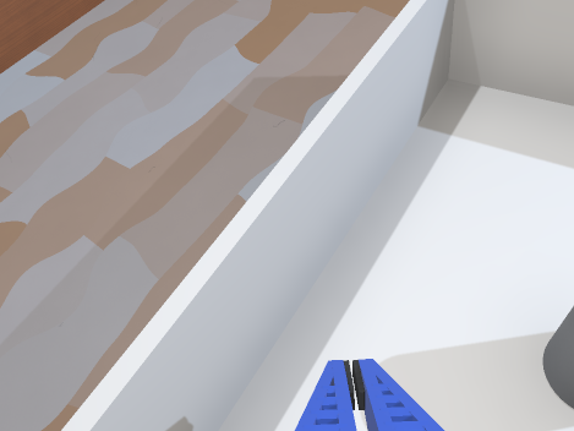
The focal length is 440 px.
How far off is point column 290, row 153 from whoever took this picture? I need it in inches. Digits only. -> 6.7
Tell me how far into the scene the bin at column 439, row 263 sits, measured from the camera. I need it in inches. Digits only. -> 8.1
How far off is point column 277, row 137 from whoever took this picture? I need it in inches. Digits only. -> 11.3
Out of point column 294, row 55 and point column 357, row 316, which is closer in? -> point column 357, row 316
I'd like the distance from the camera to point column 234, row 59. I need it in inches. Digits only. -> 13.9
